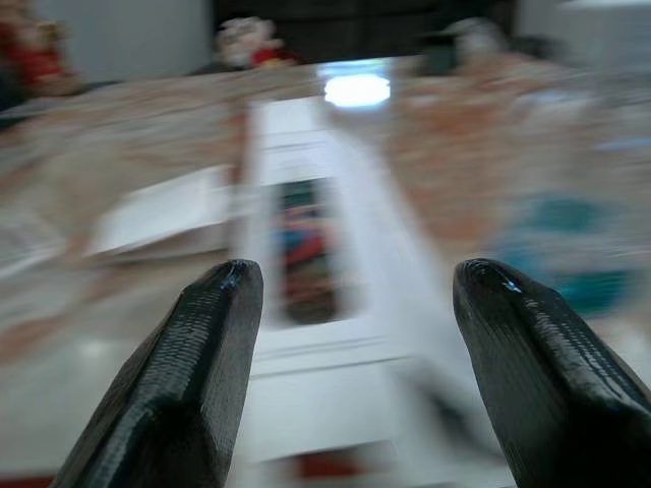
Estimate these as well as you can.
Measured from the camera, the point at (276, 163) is 12.2 inches away.
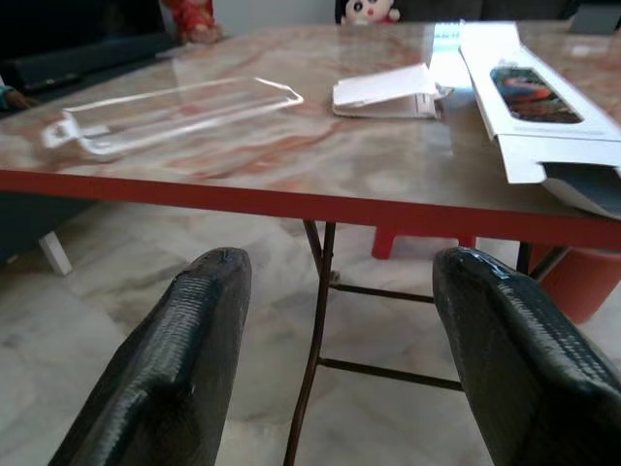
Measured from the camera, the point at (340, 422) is 33.3 inches away.
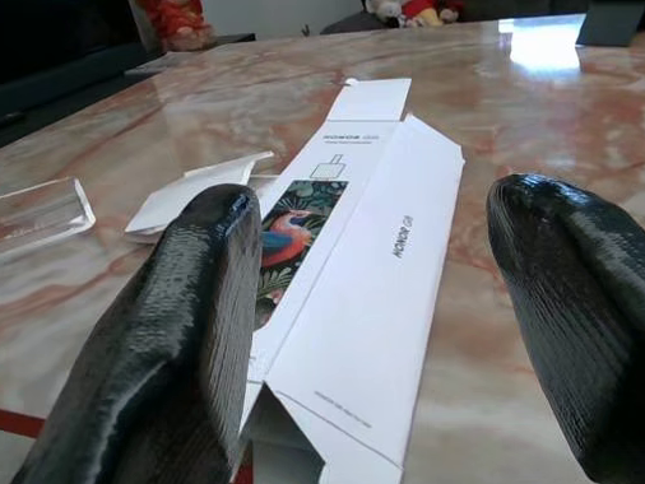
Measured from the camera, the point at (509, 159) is 15.2 inches away.
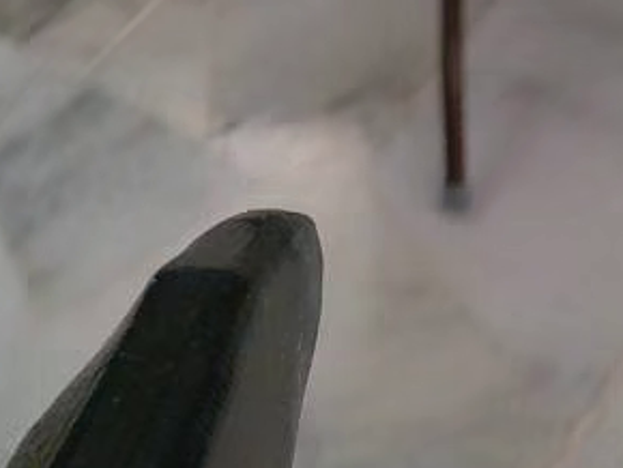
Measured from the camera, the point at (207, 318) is 2.8 inches away.
